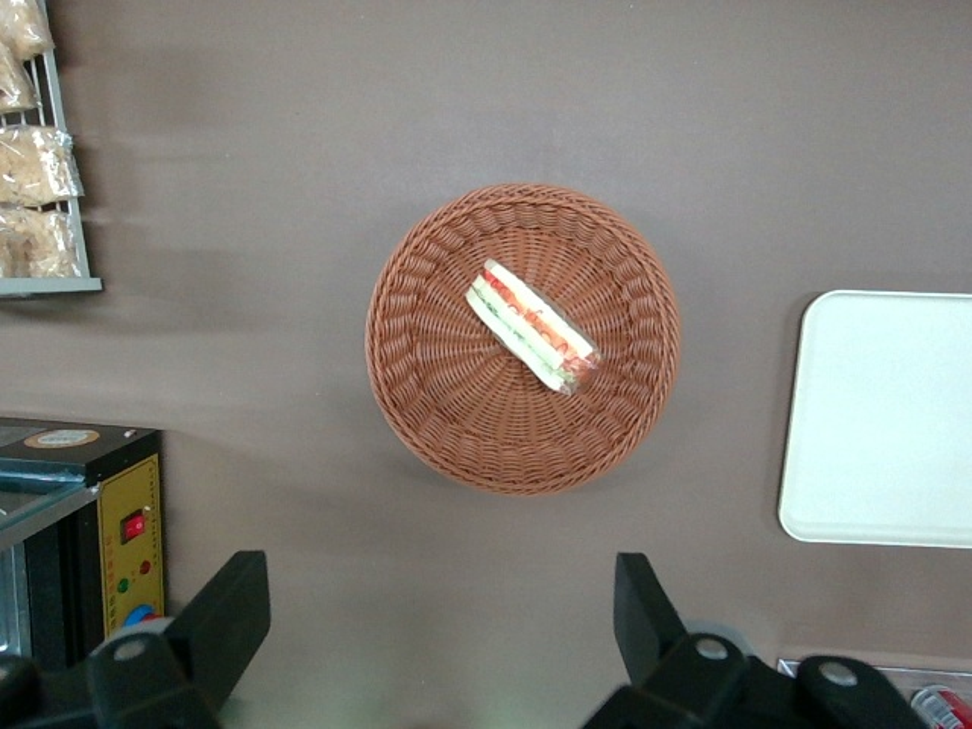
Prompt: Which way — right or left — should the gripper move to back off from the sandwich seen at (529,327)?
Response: Left

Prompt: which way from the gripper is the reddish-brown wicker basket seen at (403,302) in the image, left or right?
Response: Left

